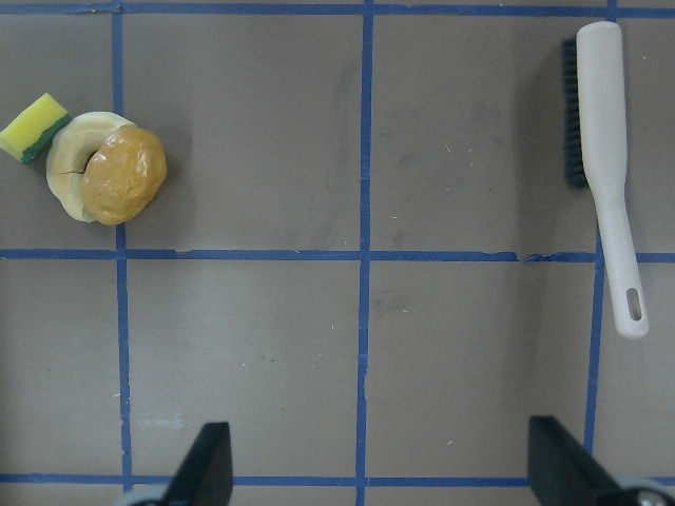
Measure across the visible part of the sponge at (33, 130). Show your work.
Physical size ≈ 6.3 cm
Endpoints: (8, 153), (60, 106)
Apparent size = √((60 − 8)² + (153 − 106)²) = 70 px
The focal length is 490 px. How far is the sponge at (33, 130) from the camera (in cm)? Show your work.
Distance from the camera = focal length × physical size / apparent size = 490 × 6.3 / 70 = 44.1 cm
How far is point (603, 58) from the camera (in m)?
0.427
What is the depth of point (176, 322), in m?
0.497
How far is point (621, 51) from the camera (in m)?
0.432
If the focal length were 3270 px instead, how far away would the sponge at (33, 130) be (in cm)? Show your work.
Distance from the camera = focal length × physical size / apparent size = 3270 × 6.3 / 70 = 294.3 cm
